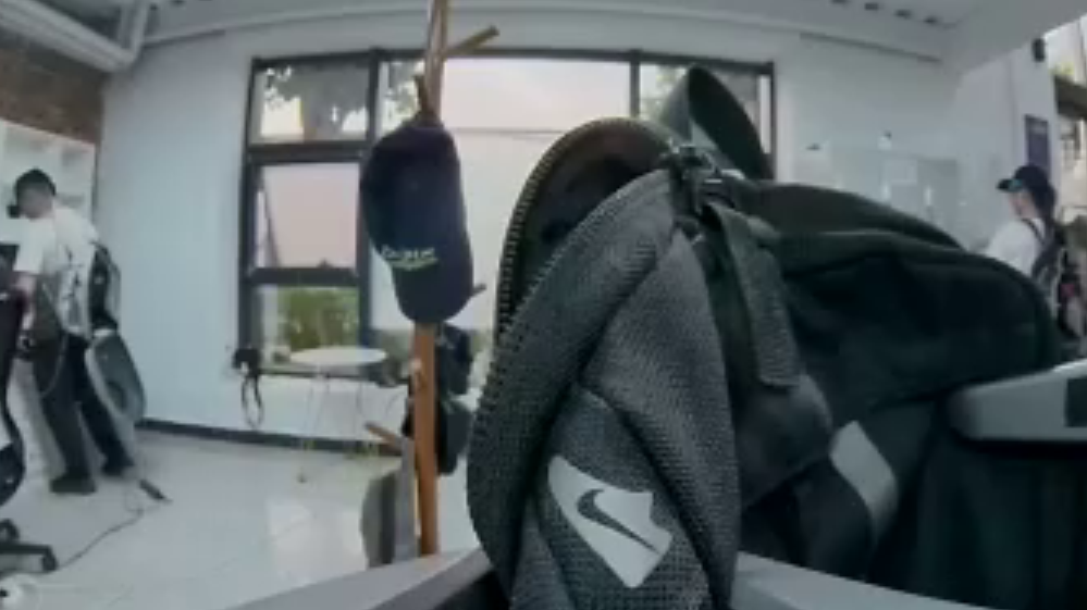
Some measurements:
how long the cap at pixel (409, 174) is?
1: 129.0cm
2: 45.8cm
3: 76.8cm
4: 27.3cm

4

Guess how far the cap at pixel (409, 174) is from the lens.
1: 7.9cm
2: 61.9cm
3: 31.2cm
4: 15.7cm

2

